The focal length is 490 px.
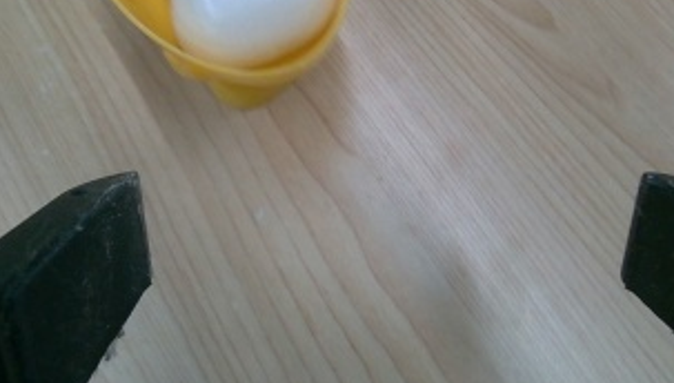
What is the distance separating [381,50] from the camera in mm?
187

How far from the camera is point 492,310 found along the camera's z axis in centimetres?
16.4

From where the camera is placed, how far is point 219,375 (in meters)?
0.165

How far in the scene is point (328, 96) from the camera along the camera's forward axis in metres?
0.184

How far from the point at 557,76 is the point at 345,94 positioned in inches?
3.20

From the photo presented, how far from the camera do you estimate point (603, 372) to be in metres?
0.158

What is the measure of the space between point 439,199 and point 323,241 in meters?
0.044

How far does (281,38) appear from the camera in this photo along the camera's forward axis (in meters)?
0.138

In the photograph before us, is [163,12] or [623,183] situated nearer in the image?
[163,12]

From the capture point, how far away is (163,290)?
0.563 feet

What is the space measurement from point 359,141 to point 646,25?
0.123 metres

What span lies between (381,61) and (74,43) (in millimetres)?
125

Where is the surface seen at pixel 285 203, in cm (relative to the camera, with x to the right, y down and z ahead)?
(-1.8, 0.4, 17.6)

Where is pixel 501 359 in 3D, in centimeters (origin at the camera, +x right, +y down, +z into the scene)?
(5.4, 5.5, 16.0)

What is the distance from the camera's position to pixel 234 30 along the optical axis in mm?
135

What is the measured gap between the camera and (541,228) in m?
0.169

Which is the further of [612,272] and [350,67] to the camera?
[350,67]

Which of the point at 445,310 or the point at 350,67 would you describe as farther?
the point at 350,67

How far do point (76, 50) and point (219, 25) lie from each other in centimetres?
9.5

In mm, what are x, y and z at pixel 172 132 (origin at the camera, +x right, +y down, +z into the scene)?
(-63, -23, 185)

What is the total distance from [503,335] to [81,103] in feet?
0.584
